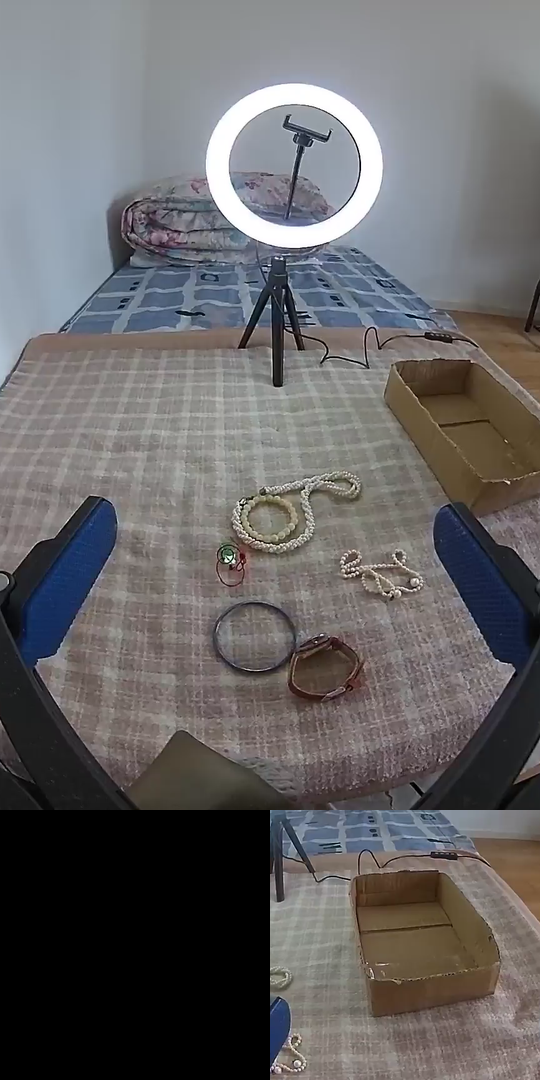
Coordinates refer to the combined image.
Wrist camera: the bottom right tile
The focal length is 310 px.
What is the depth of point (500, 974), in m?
0.432
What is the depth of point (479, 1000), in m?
0.383
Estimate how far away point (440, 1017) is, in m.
0.361
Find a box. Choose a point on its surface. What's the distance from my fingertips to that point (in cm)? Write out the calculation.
Where the fingertips would meet: pixel (415, 994), depth ~ 12.9 cm
Box: pixel (426, 942), depth ~ 47.7 cm
Forward = object depth - fingertip depth = 47.7 - 12.9 = 34.8 cm
Right of the fingertips ~ 2.0 cm
Down from the fingertips ~ 1.4 cm
Distance = sqrt(forward**2 + right**2 + down**2) = sqrt(34.8**2 + 2.0**2 + 1.4**2) = 34.9 cm
